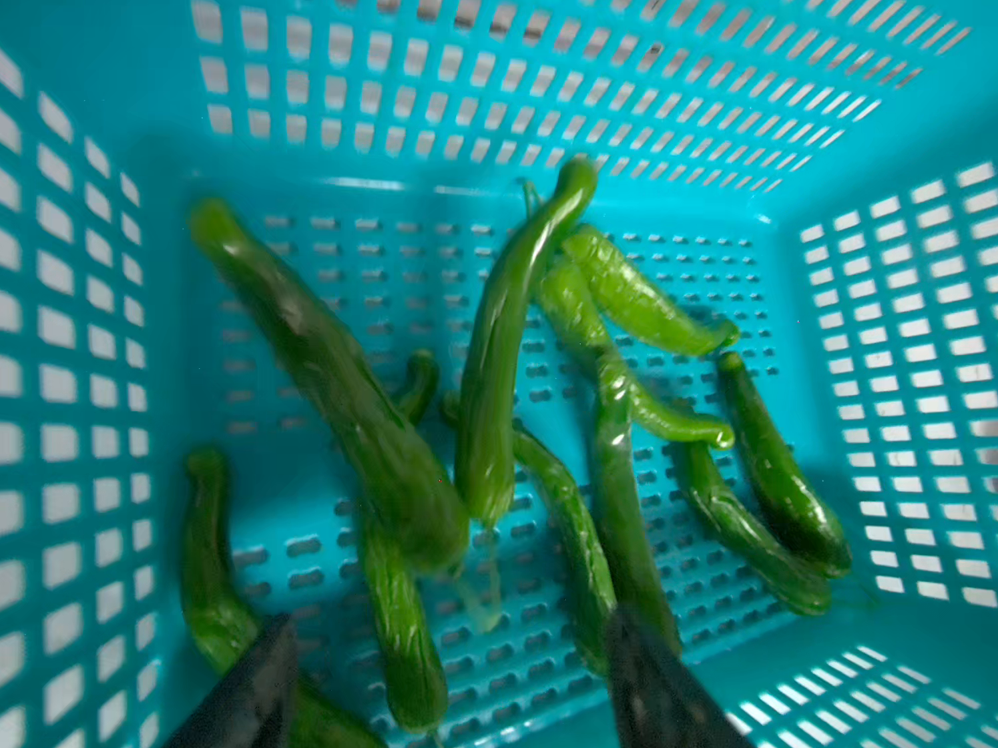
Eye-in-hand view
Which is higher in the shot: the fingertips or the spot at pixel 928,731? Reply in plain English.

The fingertips are higher in the shot.

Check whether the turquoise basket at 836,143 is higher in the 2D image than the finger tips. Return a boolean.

True.

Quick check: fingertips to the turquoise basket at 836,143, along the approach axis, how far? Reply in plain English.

Along the gripper's pointing direction, the turquoise basket at 836,143 lies ahead of the fingertips by 154 millimeters.

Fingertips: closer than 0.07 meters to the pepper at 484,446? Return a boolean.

true

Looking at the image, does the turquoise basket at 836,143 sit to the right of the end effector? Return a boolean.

true

